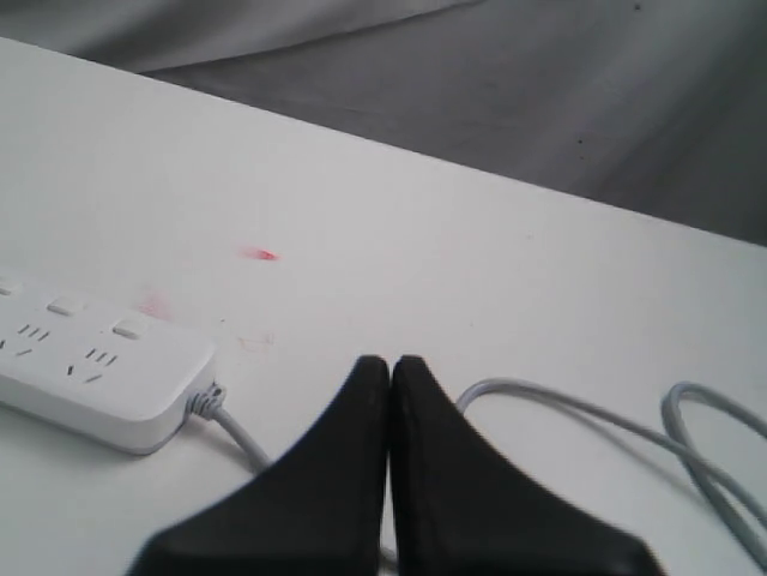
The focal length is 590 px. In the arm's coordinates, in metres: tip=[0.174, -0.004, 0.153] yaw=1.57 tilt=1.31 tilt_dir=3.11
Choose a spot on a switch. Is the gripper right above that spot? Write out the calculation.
Switch: at (67, 306)
Spot straight below the gripper: below the picture
Error right in the picture ~ -0.160 m
Error up in the picture ~ 0.186 m
Picture right, in the arm's axes = (cos(yaw), sin(yaw)) = (cos(1.57), sin(1.57)) = (0.001, 1.000)
Picture up, in the arm's axes = (-sin(yaw), cos(yaw)) = (-1.000, 0.001)
Move = error right * picture right + error up * picture up = -0.160 * (0.001, 1.000) + 0.186 * (-1.000, 0.001) = (-0.186, -0.160) m
New position = tip + move = (0.174, -0.004) + (-0.186, -0.160) = (-0.012, -0.164) m
Length of the move = sqrt((-0.186)**2 + (-0.160)**2) = 0.245 m
Lined up (within 0.02 m)? 0.245 >= 0.02, so no
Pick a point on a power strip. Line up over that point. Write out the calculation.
Power strip: at (110, 372)
Spot straight below the gripper: below the picture
Error right in the picture ~ -0.119 m
Error up in the picture ~ 0.141 m
Picture right, in the arm's axes = (cos(yaw), sin(yaw)) = (cos(1.57), sin(1.57)) = (0.001, 1.000)
Picture up, in the arm's axes = (-sin(yaw), cos(yaw)) = (-1.000, 0.001)
Move = error right * picture right + error up * picture up = -0.119 * (0.001, 1.000) + 0.141 * (-1.000, 0.001) = (-0.141, -0.119) m
New position = tip + move = (0.174, -0.004) + (-0.141, -0.119) = (0.033, -0.123) m
Length of the move = sqrt((-0.141)**2 + (-0.119)**2) = 0.185 m
Lined up before moving (within 0.02 m)? 0.185 >= 0.02, so no
